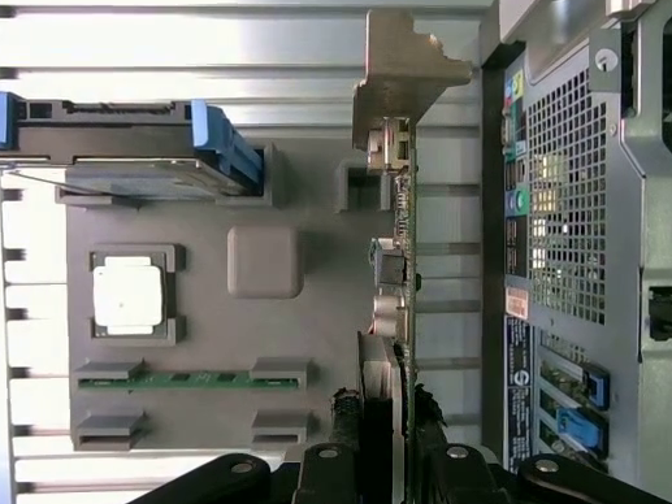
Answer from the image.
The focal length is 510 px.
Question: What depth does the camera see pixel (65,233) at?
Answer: 34.9 centimeters.

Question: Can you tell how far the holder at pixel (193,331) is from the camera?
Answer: 34.3 centimeters.

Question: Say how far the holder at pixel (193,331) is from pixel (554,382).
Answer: 22.9 centimeters.

